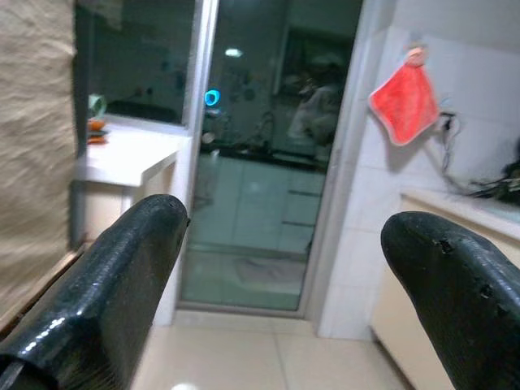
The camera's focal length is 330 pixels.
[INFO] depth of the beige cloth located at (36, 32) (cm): 36.6
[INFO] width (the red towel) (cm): 20.5
